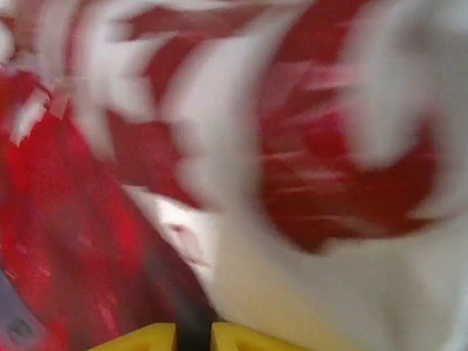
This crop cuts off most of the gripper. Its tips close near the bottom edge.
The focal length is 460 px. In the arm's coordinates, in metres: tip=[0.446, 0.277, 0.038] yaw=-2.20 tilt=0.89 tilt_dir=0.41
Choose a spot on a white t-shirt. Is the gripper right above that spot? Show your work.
White t-shirt: pixel (221, 156)
Where the gripper would land: (193, 346)
Gap right in the image ≈ 0.016 m
Gap up in the image ≈ 0.040 m
Image right, in the arm's axes = (cos(yaw), sin(yaw)) = (cos(-2.20), sin(-2.20)) = (-0.589, -0.808)
Image up, in the arm's axes = (-sin(yaw), cos(yaw)) = (0.808, -0.589)
Move = gap right × image right + gap up × image up = 0.016 × (-0.589, -0.808) + 0.040 × (0.808, -0.589) = (0.023, -0.036) m
New position = tip + move = (0.446, 0.277) + (0.023, -0.036) = (0.469, 0.241) m
Length of the move = √(0.023² + (-0.036)²) = 0.043 m
Lined up (within 0.02 m)? 0.043 ≥ 0.02, so no
